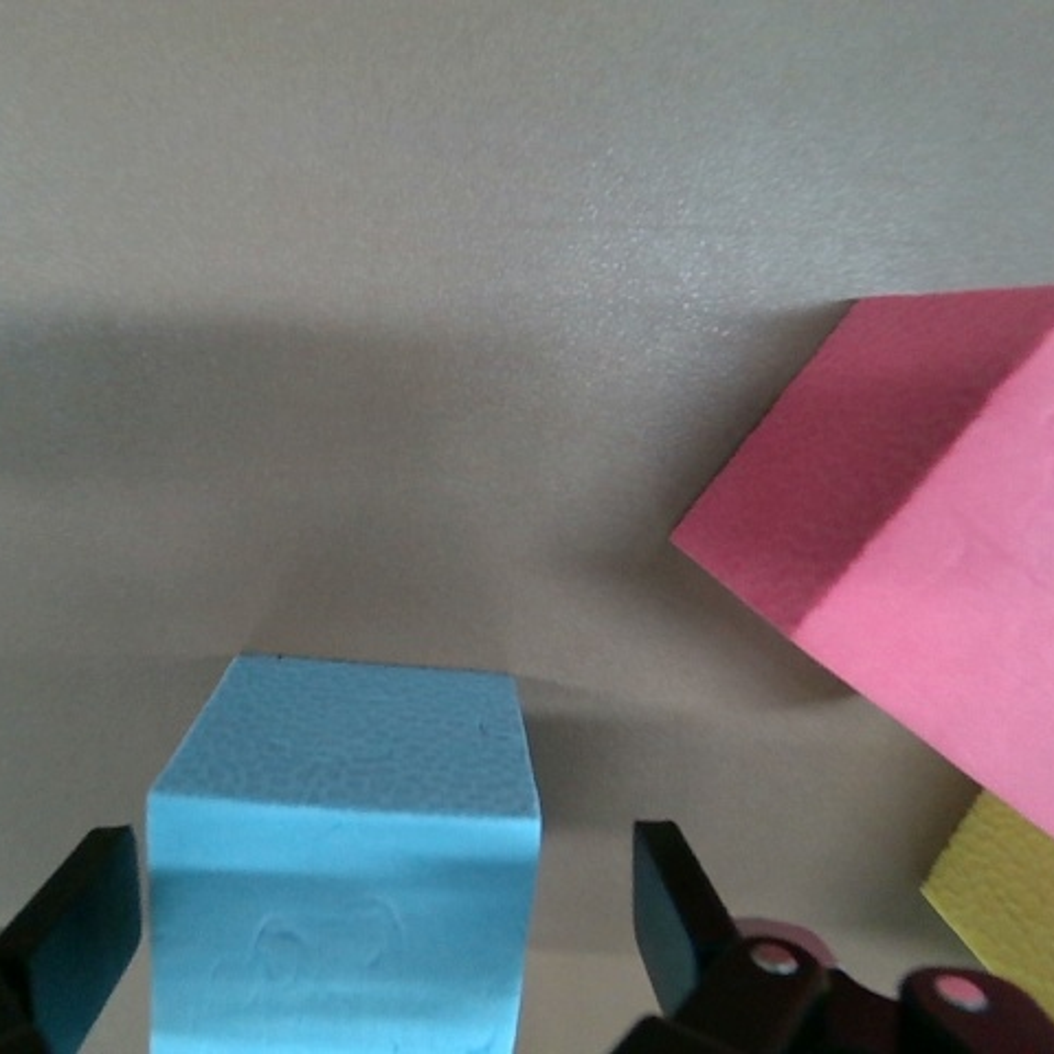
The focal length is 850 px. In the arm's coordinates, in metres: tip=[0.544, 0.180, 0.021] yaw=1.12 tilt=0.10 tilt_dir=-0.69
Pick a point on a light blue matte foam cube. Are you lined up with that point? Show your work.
Light blue matte foam cube: pixel (345, 806)
Going straight down, the gripper lands at: (386, 839)
Error right in the image: about -0.002 m
Error up in the image: about 0.026 m
Image right, in the arm's axes = (cos(yaw), sin(yaw)) = (cos(1.12), sin(1.12)) = (0.436, 0.900)
Image up, in the arm's axes = (-sin(yaw), cos(yaw)) = (-0.900, 0.436)
Move = error right * image right + error up * image up = -0.002 * (0.436, 0.900) + 0.026 * (-0.900, 0.436) = (-0.024, 0.010) m
Target = tip + move = (0.544, 0.180) + (-0.024, 0.010) = (0.520, 0.190) m
Distance to move = sqrt((-0.024)^2 + 0.010^2) = 0.026 m
Lined up (within 0.02 m)? 0.026 >= 0.02, so no
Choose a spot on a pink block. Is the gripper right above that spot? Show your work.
Pink block: pixel (927, 510)
Going straight down, the gripper lands at: (386, 839)
Error right in the image: about 0.079 m
Error up in the image: about 0.071 m
Image right, in the arm's axes = (cos(yaw), sin(yaw)) = (cos(1.12), sin(1.12)) = (0.436, 0.900)
Image up, in the arm's axes = (-sin(yaw), cos(yaw)) = (-0.900, 0.436)
Move = error right * image right + error up * image up = 0.079 * (0.436, 0.900) + 0.071 * (-0.900, 0.436) = (-0.029, 0.102) m
Target = tip + move = (0.544, 0.180) + (-0.029, 0.102) = (0.515, 0.282) m
Distance to move = sqrt((-0.029)^2 + 0.102^2) = 0.106 m
Lined up (within 0.02 m)? 0.106 >= 0.02, so no
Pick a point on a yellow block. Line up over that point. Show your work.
Yellow block: pixel (1044, 912)
Going straight down, the gripper lands at: (386, 839)
Error right in the image: about 0.129 m
Error up in the image: about -0.017 m
Image right, in the arm's axes = (cos(yaw), sin(yaw)) = (cos(1.12), sin(1.12)) = (0.436, 0.900)
Image up, in the arm's axes = (-sin(yaw), cos(yaw)) = (-0.900, 0.436)
Move = error right * image right + error up * image up = 0.129 * (0.436, 0.900) + (-0.017) * (-0.900, 0.436) = (0.072, 0.109) m
Target = tip + move = (0.544, 0.180) + (0.072, 0.109) = (0.616, 0.289) m
Distance to move = sqrt(0.072^2 + 0.109^2) = 0.131 m
Lined up before the move (within 0.02 m)? 0.131 >= 0.02, so no
